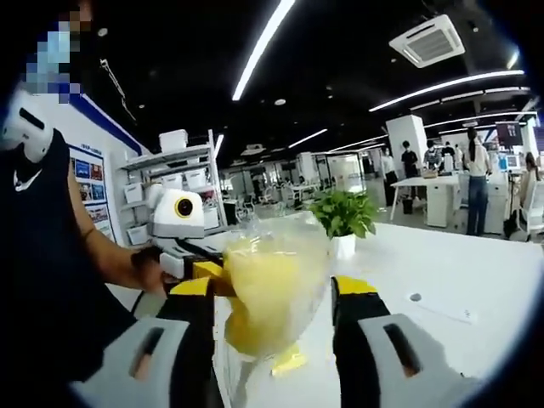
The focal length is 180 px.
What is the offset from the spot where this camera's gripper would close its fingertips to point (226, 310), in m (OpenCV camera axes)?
(-0.181, 0.343, 0.425)

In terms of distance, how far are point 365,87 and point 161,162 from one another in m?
3.74

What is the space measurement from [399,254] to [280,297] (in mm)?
819

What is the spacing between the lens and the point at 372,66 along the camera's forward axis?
6.124ft

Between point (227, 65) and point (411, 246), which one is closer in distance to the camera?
point (411, 246)

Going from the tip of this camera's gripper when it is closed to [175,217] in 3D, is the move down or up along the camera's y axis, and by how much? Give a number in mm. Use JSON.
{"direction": "up", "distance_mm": 35}

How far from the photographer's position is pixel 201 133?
380.0cm

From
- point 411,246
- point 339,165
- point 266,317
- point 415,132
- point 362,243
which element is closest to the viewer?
point 266,317

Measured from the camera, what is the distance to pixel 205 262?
15.7 cm

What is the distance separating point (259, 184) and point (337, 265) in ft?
15.96

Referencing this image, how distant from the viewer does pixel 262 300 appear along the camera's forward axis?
10.6 centimetres

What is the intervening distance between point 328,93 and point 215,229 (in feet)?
9.97

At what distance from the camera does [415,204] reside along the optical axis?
3.36 metres

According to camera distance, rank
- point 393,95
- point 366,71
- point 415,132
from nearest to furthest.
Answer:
point 366,71 < point 393,95 < point 415,132

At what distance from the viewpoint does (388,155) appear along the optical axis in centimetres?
366.5

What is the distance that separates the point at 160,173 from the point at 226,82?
209.0 centimetres

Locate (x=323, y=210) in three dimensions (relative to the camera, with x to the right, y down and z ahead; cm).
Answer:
(22.0, 3.8, 76.2)

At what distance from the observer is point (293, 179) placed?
222.63 inches

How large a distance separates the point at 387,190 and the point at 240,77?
3929 mm

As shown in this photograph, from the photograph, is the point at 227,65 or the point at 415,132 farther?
the point at 415,132

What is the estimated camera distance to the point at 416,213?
2.98 m

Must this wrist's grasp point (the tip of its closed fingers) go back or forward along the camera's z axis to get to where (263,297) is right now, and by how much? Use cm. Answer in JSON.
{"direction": "back", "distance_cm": 2.1}

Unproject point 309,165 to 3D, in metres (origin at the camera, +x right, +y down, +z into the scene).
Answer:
(1.147, -1.134, 5.441)

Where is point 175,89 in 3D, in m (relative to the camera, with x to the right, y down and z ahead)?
(-1.439, -1.655, 1.979)

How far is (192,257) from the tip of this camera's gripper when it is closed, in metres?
0.10

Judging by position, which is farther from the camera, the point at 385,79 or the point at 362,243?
the point at 385,79

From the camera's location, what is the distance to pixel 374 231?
28.99 inches
